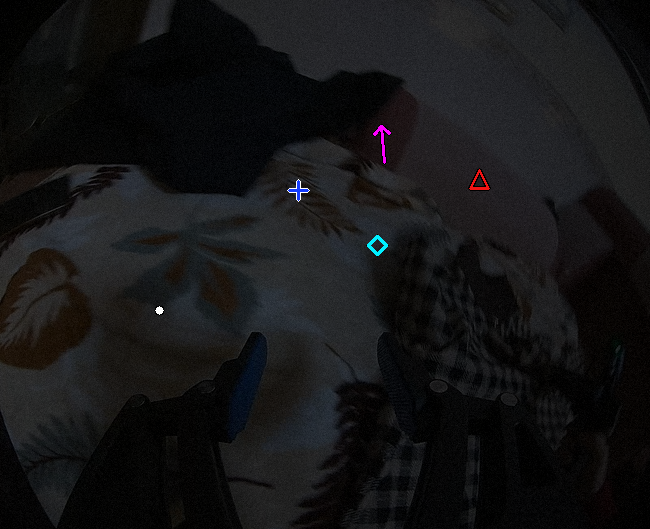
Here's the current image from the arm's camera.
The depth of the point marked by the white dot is 15.2 centimeters.
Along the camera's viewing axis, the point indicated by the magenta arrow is 43.9 centimeters out.
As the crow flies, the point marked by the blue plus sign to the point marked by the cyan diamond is 12.5 centimeters.
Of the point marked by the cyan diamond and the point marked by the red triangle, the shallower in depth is the point marked by the cyan diamond.
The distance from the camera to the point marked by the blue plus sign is 30.7 centimeters.
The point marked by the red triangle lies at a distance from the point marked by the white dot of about 62.6 centimeters.
